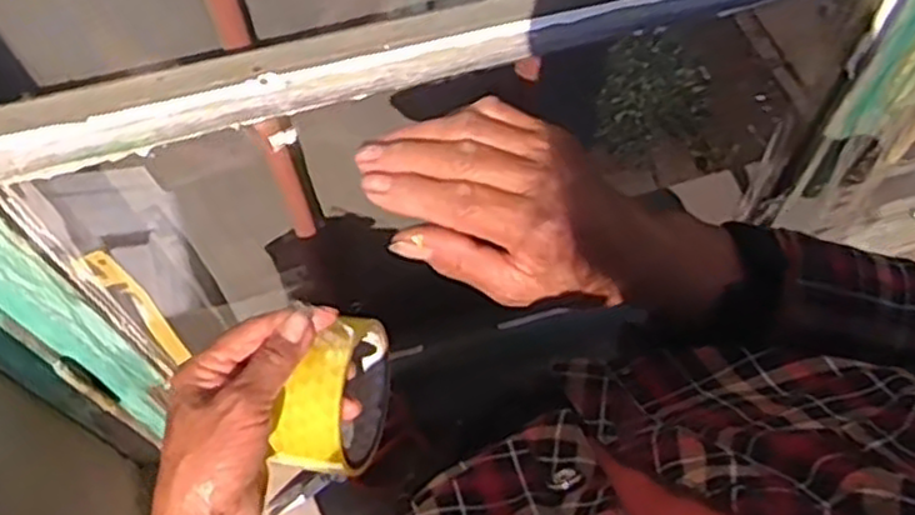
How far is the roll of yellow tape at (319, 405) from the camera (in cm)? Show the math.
Endpoints: (344, 315), (344, 476)
True size ≈ 9.4 cm
Size in pixels = 476 - 315 = 161 px
Focal length ≈ 830 px
Depth = focal length * true size / size in pixels = 830 * 9.4 / 161 = 48.5 cm
